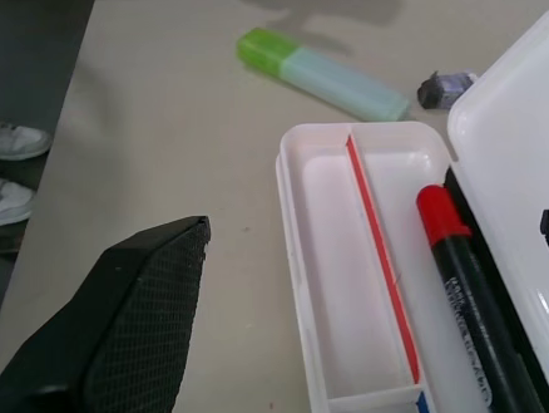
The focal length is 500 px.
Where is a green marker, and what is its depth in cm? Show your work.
Location: (266, 50)
Opposite edges: (241, 38), (402, 116)
Size in pixels = √((402 − 241)² + (116 − 38)²) = 179 px
True size ≈ 11.0 cm
Distance = focal length × true size ÷ size in pixels = 500 × 11.0 ÷ 179 = 30.7 cm
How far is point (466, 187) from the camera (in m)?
0.235
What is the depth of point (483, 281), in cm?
19.8
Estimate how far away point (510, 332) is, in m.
0.185
